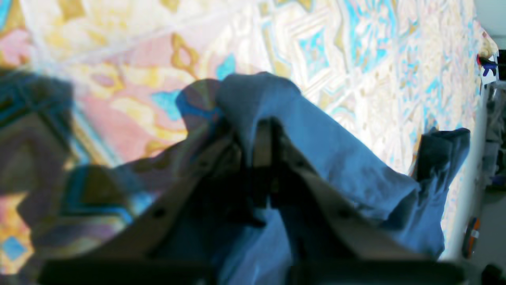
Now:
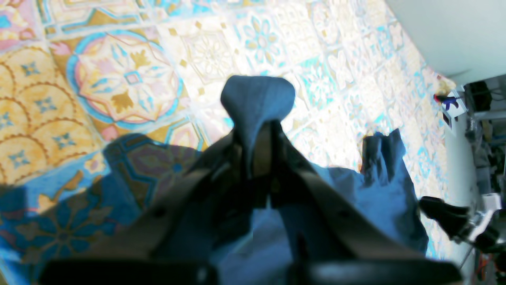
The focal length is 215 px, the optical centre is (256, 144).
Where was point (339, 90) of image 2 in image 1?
[397, 36]
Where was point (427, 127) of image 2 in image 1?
[467, 96]
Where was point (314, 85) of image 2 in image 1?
[364, 21]
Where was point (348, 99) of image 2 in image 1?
[404, 54]
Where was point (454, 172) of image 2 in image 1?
[472, 149]
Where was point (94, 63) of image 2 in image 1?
out of view
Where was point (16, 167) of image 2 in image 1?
out of view
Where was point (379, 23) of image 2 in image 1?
out of view
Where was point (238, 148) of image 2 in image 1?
on the gripper
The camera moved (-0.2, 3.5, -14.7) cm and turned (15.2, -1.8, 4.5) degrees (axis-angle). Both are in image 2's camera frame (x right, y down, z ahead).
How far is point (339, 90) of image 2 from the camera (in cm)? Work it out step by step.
In image 1: (397, 36)
Lens distortion: small
Corrected for the turn = (397, 36) rotated by (-15.2, 1.8, -4.5) degrees = (387, 89)
Shift in x = 387 - 339 = 48 px
Pixels from centre = 387 - 256 = 131 px
Depth = (focal length · move right - pixels from centre · move ahead) / shift = (215 · (-0.2) - 131 · (-14.7)) / 48 = (-43 - (-1925.7)) / 48 = 1882.7 / 48 = 39.2 cm
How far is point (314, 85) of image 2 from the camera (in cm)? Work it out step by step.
In image 1: (364, 21)
Lens distortion: small
Corrected for the turn = (364, 21) rotated by (-15.2, 1.8, -4.5) degrees = (353, 80)
Shift in x = 353 - 314 = 39 px
Pixels from centre = 353 - 256 = 97 px
Depth = (focal length · move right - pixels from centre · move ahead) / shift = (215 · (-0.2) - 97 · (-14.7)) / 39 = (-43 - (-1425.9)) / 39 = 1382.9 / 39 = 35.5 cm
